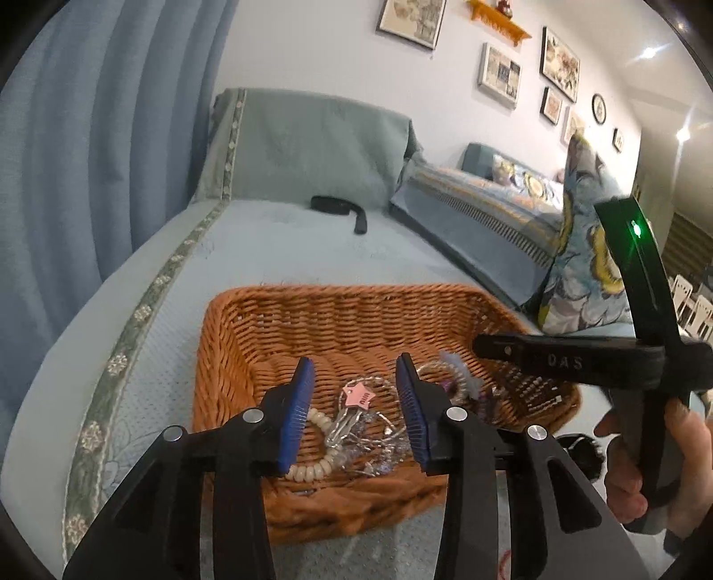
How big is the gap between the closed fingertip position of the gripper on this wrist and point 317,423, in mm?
69

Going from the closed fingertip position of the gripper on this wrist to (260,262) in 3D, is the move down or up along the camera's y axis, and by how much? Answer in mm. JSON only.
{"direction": "up", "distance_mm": 87}

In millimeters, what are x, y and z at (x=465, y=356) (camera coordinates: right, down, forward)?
(119, 66, 280)

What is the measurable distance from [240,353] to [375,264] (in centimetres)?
33.5

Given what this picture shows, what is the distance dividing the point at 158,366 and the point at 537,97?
6.787ft

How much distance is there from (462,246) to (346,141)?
606 mm

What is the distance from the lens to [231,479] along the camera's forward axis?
1.98 inches

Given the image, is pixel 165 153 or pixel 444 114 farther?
pixel 444 114

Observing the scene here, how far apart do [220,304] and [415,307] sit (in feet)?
0.607

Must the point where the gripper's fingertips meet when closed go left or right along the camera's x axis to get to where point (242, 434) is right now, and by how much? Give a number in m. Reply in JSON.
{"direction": "left", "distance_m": 0.033}

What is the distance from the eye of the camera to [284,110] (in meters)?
0.815

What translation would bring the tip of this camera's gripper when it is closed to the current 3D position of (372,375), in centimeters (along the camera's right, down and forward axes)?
(1.4, 3.3, 9.5)

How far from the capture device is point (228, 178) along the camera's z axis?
0.830 m

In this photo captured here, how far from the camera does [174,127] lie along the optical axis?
0.579 meters

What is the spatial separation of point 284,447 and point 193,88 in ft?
3.501

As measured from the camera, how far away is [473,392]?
201 millimetres

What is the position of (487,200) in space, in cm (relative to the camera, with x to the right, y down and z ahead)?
(33.9, -24.4, 62.3)

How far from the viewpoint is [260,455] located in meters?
0.062

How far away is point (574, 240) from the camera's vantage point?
1.178ft

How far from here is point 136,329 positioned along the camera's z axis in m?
0.225

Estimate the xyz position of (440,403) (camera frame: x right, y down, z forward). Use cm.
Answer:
(2.8, 3.6, 8.3)

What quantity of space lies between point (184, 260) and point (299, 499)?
0.415 metres

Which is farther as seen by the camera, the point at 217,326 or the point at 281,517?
the point at 217,326

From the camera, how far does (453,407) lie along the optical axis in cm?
7.9

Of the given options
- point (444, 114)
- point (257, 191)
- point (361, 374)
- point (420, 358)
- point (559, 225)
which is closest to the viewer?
point (361, 374)

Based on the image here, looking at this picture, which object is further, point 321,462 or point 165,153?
point 165,153

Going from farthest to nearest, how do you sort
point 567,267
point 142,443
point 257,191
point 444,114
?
point 444,114
point 257,191
point 567,267
point 142,443
